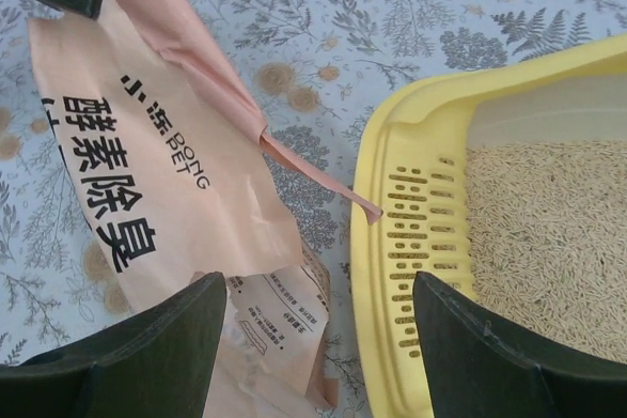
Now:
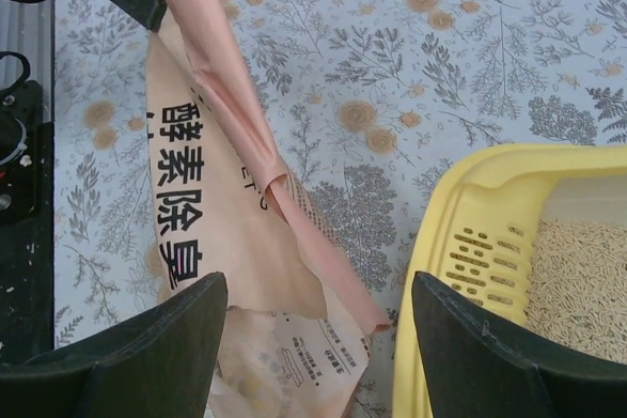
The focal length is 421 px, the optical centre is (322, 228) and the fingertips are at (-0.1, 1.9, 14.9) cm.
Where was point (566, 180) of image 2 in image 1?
[485, 103]
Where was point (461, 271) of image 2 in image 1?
[402, 209]
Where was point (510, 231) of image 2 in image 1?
[440, 162]
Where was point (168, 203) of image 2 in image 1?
[98, 187]
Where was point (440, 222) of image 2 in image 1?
[373, 166]
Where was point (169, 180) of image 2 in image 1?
[92, 166]
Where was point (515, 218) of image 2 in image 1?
[443, 149]
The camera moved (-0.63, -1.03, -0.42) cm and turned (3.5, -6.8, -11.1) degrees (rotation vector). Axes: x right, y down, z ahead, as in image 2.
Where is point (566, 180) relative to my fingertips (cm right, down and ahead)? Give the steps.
Same point in image 1: (485, 103)
Lens distortion: small
With the camera's turn undone = (485, 103) rotated by (-3.5, 6.8, 11.1) degrees = (562, 164)
Parallax in y = 164 − 180 = -16 px
Pixels from centre = 164 − 228 = -64 px
Depth = (focal length × move down − pixels from centre × move ahead) / parallax = (421 × (-1.03) − (-64) × (-0.42)) / (-16) = (-433.63 − 26.88) / (-16) = -460.51 / (-16) = 28.8 cm
Right of the camera ≈ 16.9 cm
Down from the camera ≈ -3.3 cm
Offset = (right, down, depth) − fingertips = (16.9, -3.3, 28.8) − (-0.1, 1.9, 14.9) = (17.0, -5.2, 13.9) cm
Between the fingers? no
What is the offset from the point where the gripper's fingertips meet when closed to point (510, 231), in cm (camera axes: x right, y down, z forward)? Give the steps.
Same point in image 1: (440, 162)
Lens distortion: small
With the camera's turn undone = (440, 162) rotated by (-3.5, 6.8, 11.1) degrees = (503, 215)
Parallax in y = 215 − 231 = -16 px
Pixels from centre = 215 − 228 = -13 px
Depth = (focal length × move down − pixels from centre × move ahead) / parallax = (421 × (-1.03) − (-13) × (-0.42)) / (-16) = (-433.63 − 5.46) / (-16) = -439.09 / (-16) = 27.4 cm
Right of the camera = (x − centre x) × depth / focal length = (510 − 322) × 27.4 / 421 = 12.2 cm
Down from the camera = (y − centre y) × depth / focal length = (231 − 228) × 27.4 / 421 = 0.2 cm
Offset = (right, down, depth) − fingertips = (12.2, 0.2, 27.4) − (-0.1, 1.9, 14.9) = (12.3, -1.7, 12.5) cm
Between the fingers? no
